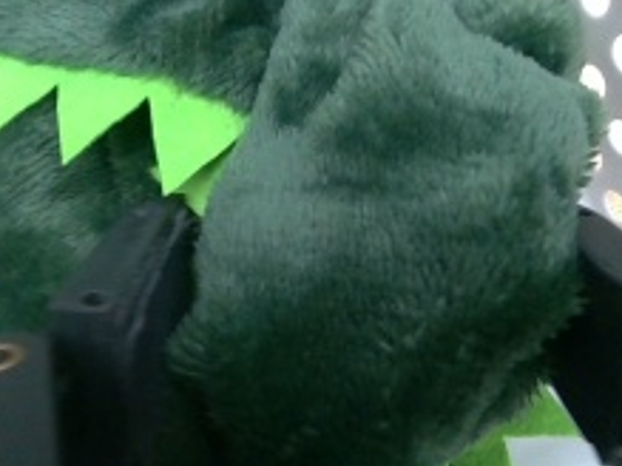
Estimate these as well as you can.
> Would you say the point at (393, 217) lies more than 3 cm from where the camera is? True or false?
true
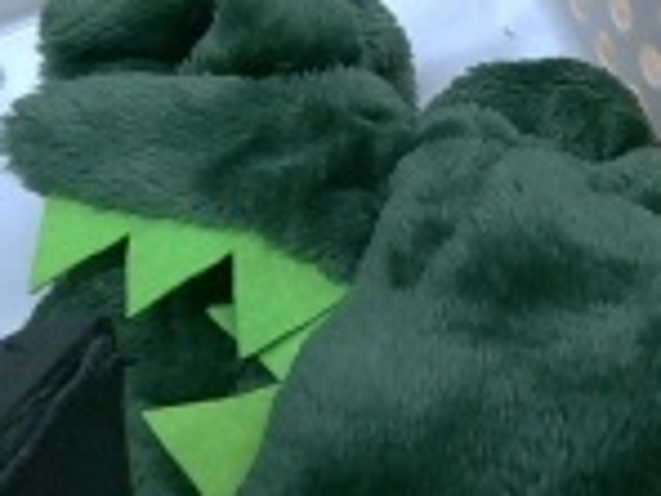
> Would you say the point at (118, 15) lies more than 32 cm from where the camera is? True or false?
false
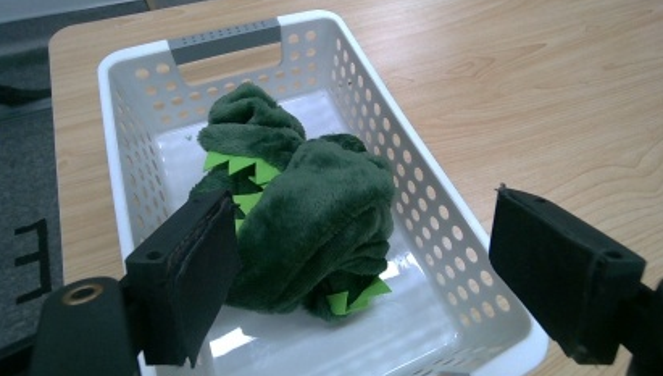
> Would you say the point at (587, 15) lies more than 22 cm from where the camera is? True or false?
true
